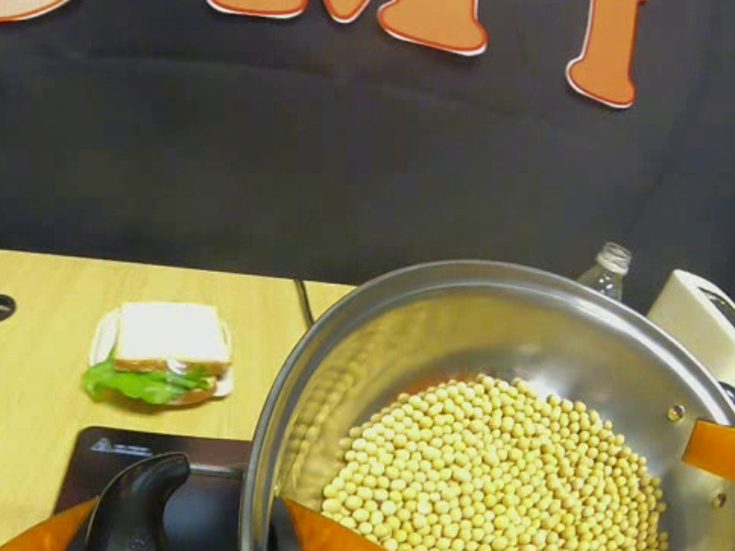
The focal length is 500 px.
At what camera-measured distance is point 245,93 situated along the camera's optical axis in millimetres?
531

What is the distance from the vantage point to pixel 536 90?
61.5 centimetres

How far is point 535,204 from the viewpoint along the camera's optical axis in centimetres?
70.5

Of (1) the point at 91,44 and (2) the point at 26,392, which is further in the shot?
(1) the point at 91,44

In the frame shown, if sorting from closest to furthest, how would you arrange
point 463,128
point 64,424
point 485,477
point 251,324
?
point 485,477
point 64,424
point 251,324
point 463,128

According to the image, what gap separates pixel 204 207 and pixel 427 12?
0.413 metres

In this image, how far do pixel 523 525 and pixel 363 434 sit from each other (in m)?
0.089

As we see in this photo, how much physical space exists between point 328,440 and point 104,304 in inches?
16.57

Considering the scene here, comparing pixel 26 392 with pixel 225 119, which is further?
pixel 225 119

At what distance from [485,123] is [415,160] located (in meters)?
0.118

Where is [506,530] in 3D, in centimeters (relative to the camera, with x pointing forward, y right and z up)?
(17.5, 7.0, -11.5)

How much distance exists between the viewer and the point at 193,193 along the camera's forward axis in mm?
584

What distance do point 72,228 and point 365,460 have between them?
0.576 m

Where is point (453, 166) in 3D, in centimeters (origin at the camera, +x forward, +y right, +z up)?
(64.4, 12.5, 16.3)

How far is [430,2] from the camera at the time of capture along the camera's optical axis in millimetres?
518

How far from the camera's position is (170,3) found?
45.2 cm

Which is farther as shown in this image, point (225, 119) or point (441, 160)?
point (441, 160)

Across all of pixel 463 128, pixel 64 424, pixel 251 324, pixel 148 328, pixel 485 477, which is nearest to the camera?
pixel 485 477

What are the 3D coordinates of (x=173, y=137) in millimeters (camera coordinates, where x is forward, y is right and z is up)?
(539, -226, 196)

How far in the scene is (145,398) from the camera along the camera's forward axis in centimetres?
35.6

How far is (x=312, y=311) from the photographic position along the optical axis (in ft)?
1.935

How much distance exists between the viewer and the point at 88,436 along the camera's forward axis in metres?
0.287

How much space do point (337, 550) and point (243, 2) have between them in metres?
0.580
